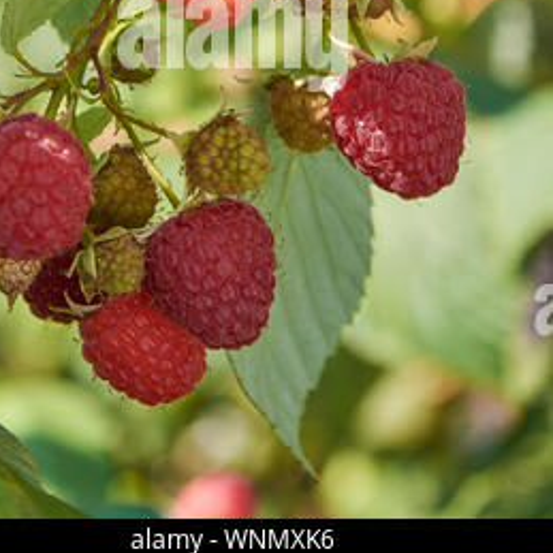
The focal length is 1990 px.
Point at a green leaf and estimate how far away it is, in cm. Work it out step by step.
Pixel: (308, 280)
Endpoints: (282, 438), (329, 152)
Size in the image = sqrt((329 - 282)^2 + (438 - 152)^2) = 290 px
Physical size: about 5.1 cm
Depth = focal length * physical size / size in the image = 1990 * 5.1 / 290 = 35.0 cm
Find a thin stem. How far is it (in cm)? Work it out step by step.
Pixel: (139, 148)
Endpoints: (105, 90), (178, 206)
Size in the image = sqrt((178 - 105)^2 + (206 - 90)^2) = 137 px
Physical size: about 2.1 cm
Depth = focal length * physical size / size in the image = 1990 * 2.1 / 137 = 30.5 cm
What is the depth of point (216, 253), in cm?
29.1
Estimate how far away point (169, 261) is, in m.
0.29
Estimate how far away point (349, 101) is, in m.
0.30
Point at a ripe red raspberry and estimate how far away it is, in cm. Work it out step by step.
Pixel: (22, 188)
Endpoints: (7, 257), (39, 116)
Size in the image = sqrt((39 - 7)^2 + (257 - 116)^2) = 145 px
Physical size: about 2.0 cm
Depth = focal length * physical size / size in the image = 1990 * 2.0 / 145 = 27.4 cm
